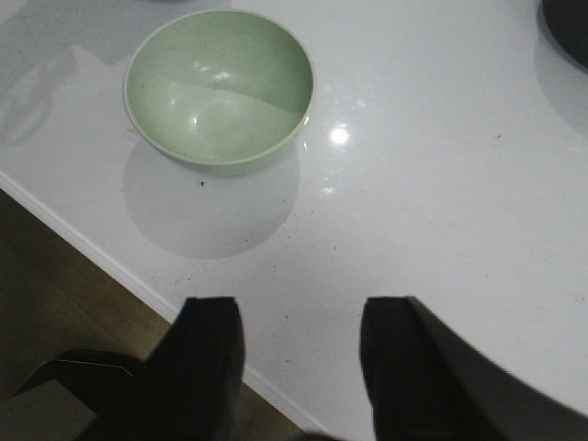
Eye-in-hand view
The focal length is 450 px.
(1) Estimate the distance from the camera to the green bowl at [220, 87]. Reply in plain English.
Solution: 370 mm, roughly.
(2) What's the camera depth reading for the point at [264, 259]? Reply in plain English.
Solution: Around 329 mm.
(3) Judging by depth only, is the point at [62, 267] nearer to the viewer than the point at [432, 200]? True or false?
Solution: false
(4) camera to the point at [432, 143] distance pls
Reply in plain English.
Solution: 372 mm from the camera.
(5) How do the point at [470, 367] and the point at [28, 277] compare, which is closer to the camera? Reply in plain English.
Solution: It looks like the point at [470, 367] is nearer.
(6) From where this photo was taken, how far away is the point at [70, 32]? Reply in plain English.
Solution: 405 mm from the camera.
